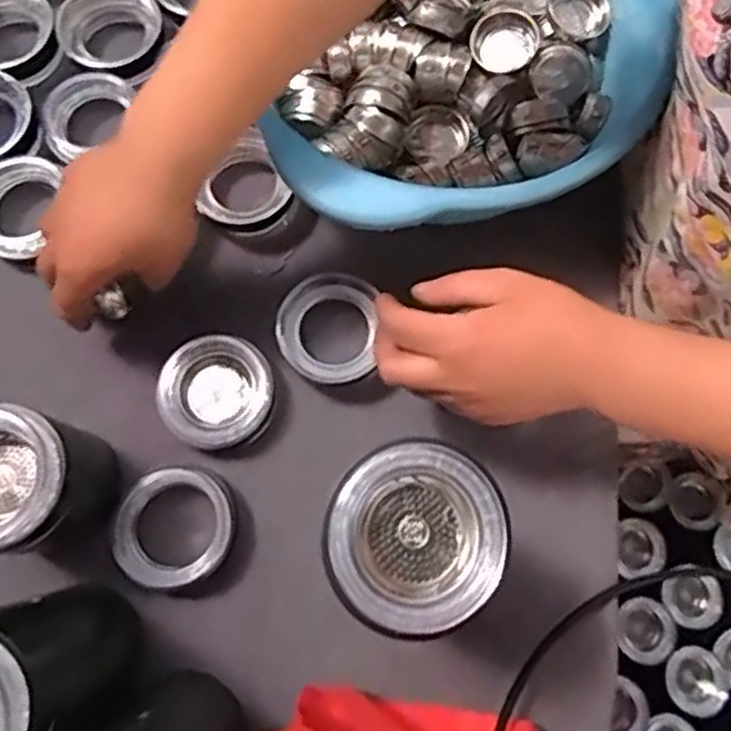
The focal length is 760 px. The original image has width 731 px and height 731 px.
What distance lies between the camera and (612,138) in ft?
1.340

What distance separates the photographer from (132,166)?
14.62 inches

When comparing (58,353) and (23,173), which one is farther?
(58,353)

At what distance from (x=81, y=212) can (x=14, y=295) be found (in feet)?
0.685

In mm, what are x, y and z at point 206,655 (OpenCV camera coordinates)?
(-86, 155, 460)

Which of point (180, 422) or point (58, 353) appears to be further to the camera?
point (58, 353)

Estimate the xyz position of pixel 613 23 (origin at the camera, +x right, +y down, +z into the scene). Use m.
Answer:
(0.169, -0.235, 0.480)

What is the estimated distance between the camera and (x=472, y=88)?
1.622ft

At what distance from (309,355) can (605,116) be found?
0.249 metres

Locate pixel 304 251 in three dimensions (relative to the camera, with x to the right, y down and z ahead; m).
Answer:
(-0.040, -0.081, 0.514)

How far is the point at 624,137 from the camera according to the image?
0.406 m

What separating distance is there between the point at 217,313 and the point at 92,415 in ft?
0.462

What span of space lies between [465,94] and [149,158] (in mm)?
233

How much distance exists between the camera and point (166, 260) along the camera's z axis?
1.360 ft

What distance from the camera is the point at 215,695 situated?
443mm

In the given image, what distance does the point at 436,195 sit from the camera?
407 millimetres

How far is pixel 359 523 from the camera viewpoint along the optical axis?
0.962 ft

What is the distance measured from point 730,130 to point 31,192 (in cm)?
43.3

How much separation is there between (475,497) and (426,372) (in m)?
0.105

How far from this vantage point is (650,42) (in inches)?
17.22
